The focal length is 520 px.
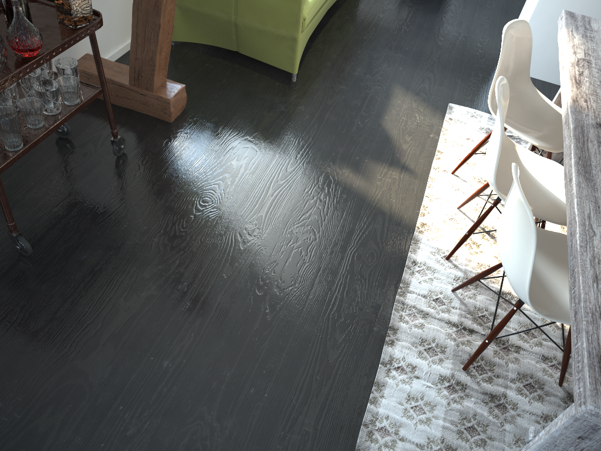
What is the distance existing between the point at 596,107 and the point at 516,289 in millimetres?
869

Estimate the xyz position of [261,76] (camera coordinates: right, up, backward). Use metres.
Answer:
(-0.25, 0.96, -3.36)

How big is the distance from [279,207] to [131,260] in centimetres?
74

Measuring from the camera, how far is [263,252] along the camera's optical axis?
2.32 metres

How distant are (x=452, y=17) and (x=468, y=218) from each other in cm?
254

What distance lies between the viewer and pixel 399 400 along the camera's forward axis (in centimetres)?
191

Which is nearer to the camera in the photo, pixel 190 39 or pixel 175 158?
pixel 175 158

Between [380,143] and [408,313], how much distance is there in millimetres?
1194

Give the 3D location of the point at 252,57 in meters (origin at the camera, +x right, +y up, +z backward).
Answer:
(-0.32, 1.10, -3.42)

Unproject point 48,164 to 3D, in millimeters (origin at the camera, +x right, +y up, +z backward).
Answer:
(-1220, 297, -2518)

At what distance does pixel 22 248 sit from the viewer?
2084 millimetres

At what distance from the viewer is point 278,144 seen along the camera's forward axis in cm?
289

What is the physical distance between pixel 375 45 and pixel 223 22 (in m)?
1.21

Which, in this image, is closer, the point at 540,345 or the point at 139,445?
the point at 139,445

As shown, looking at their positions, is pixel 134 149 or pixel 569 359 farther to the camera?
pixel 134 149

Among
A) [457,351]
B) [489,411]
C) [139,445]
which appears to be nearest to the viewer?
[139,445]

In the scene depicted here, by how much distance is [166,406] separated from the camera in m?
1.78

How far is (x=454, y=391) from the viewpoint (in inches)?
77.2

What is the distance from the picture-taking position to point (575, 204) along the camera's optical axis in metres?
1.60

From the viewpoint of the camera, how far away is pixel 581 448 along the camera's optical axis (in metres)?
1.57

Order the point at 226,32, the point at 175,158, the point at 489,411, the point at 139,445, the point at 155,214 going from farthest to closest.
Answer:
1. the point at 226,32
2. the point at 175,158
3. the point at 155,214
4. the point at 489,411
5. the point at 139,445

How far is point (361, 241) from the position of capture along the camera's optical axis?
96.7 inches

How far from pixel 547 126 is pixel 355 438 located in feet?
6.03
